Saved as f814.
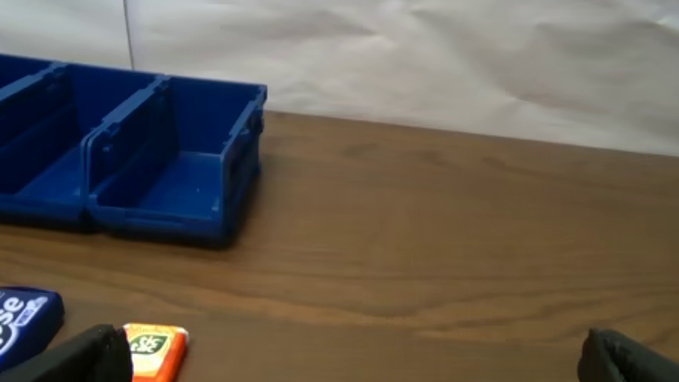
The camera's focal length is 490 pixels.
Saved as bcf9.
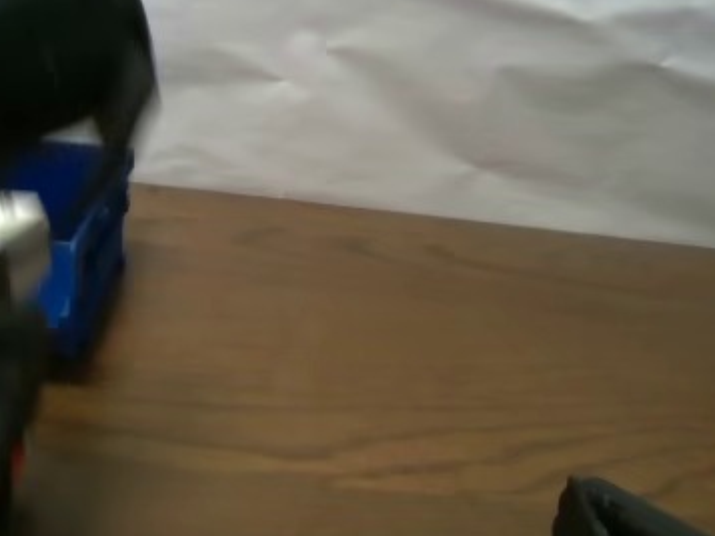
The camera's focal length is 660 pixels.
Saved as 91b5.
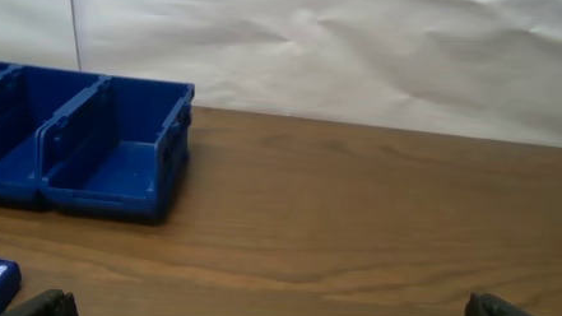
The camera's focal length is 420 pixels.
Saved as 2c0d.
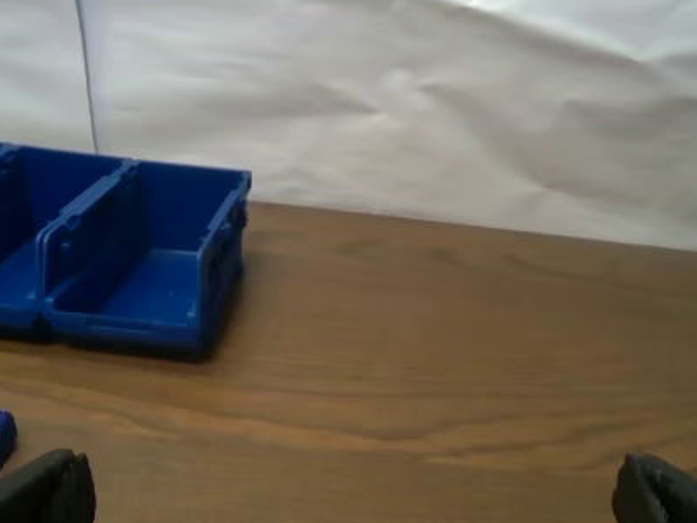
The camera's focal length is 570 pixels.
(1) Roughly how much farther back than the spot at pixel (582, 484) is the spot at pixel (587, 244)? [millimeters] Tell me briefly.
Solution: Around 299 millimeters, I think.
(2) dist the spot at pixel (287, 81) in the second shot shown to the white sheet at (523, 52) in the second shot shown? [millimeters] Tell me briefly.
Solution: roughly 196 millimeters
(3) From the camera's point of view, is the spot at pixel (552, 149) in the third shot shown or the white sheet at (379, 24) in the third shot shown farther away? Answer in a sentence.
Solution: It would be the spot at pixel (552, 149) in the third shot shown.
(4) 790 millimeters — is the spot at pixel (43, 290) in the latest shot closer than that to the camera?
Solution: yep
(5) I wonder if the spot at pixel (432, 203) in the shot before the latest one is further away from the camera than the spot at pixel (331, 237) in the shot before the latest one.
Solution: yep
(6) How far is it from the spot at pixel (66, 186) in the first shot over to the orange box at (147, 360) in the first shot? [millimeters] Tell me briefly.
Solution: Around 229 millimeters.
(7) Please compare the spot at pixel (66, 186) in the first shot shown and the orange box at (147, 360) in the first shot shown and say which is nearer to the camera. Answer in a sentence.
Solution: That would be the orange box at (147, 360) in the first shot shown.
